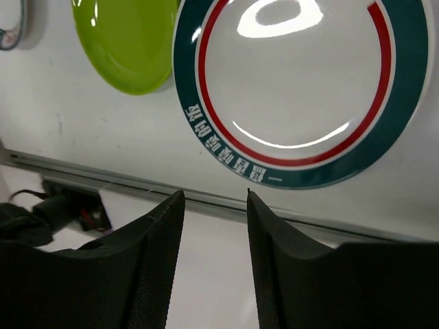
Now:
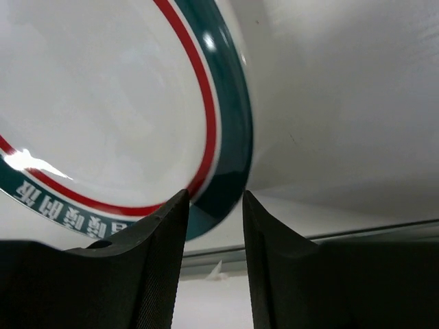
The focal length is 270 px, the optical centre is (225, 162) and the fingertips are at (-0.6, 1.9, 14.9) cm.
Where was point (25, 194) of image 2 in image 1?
[192, 112]
